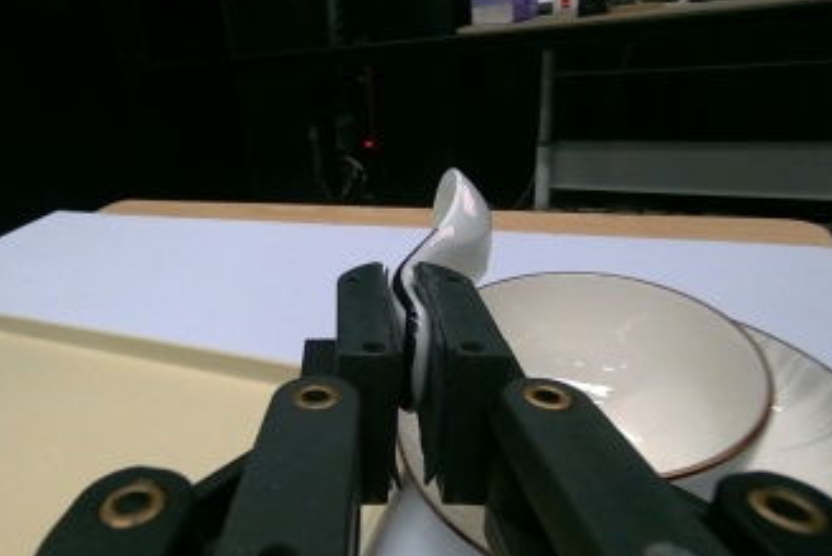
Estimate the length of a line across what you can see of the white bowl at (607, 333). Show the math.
Physical size ≈ 10.1 cm
Edge pixels: (530, 274), (750, 438)
Apparent size = √((750 - 530)² + (438 - 274)²) = 274 px
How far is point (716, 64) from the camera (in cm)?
137.9
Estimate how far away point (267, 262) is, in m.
0.470
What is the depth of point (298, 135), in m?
1.681
